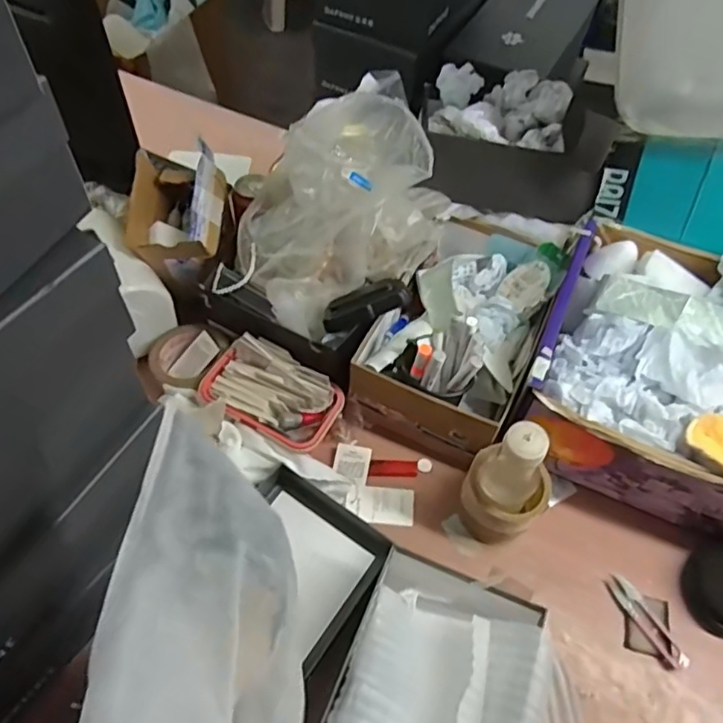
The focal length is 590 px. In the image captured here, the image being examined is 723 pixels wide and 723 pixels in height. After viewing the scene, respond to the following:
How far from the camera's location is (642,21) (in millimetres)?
569

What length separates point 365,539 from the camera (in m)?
0.67

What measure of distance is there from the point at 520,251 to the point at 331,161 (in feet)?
0.97

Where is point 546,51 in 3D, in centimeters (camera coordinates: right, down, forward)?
(28.2, -47.3, 90.5)

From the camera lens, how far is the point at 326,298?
0.74m

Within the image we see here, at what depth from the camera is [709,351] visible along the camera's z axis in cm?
63.6

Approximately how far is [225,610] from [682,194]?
68.6 cm

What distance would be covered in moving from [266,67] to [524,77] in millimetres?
1621

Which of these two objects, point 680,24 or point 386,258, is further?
point 386,258

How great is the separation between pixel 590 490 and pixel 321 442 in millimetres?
342

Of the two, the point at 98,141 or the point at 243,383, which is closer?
the point at 243,383

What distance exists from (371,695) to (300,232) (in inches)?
19.41

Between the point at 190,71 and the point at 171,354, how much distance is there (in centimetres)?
129.6

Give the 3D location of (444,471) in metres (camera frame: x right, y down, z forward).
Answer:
(0.101, 0.135, 0.726)

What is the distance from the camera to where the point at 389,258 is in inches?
29.64

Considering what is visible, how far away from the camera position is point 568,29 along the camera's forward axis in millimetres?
926

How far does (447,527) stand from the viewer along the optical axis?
2.260ft

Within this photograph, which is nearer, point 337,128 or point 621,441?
point 621,441

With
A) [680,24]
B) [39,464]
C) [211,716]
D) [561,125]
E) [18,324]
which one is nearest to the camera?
[211,716]

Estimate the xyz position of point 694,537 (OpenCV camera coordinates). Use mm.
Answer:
(378, 200, 674)

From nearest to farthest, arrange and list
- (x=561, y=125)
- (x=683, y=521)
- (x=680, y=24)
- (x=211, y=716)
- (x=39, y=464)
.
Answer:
(x=211, y=716), (x=39, y=464), (x=680, y=24), (x=683, y=521), (x=561, y=125)

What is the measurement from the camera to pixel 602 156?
706mm

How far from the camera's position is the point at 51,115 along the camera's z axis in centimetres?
32.9
